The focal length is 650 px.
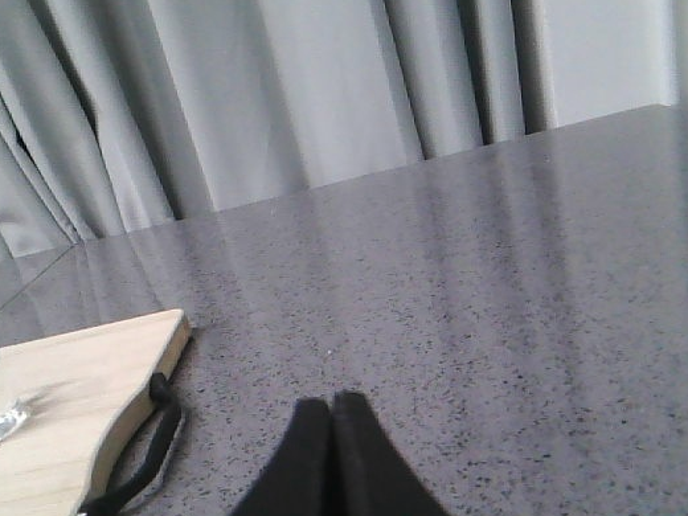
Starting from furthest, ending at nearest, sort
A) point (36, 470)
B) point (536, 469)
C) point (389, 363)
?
point (389, 363) > point (36, 470) > point (536, 469)

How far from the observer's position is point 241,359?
37.7 centimetres

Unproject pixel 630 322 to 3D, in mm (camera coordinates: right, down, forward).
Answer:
(138, 31, 317)

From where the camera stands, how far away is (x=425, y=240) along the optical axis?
49.5cm

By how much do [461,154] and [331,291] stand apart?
0.34 metres

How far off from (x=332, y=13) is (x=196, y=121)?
7.29 inches

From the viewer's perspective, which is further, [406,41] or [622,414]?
[406,41]

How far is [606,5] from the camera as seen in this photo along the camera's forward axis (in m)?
0.69

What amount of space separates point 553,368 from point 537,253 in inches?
5.50

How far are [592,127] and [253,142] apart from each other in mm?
367

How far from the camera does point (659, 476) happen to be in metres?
0.22

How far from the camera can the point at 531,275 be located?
39.1 centimetres

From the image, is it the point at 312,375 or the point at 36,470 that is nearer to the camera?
the point at 36,470

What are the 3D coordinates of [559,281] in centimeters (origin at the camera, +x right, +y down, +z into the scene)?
(12.4, 1.3, 37.7)

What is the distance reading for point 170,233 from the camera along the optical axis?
70.2cm

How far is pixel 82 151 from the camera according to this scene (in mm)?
733

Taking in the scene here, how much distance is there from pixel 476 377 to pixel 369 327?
0.09m

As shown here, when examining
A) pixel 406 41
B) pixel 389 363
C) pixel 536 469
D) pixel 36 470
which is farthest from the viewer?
pixel 406 41

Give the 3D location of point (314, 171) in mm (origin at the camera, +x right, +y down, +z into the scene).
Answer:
(-35, -101, 756)

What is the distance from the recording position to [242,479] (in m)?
0.27

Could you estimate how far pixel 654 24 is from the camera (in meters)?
0.69

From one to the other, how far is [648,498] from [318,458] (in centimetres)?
17.0

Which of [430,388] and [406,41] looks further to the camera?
[406,41]
